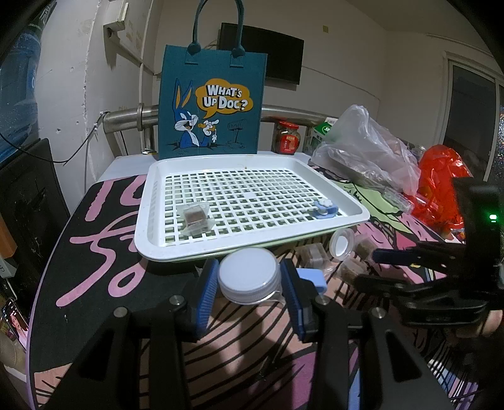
- Is `depth(the white lid located at (249,272)) - depth(the jar located at (286,143))` negative or positive?
= negative
- Which side of the photo, top or bottom, should a crop start from so that the jar located at (286,143) disappears before the white lid located at (249,272)?
= top
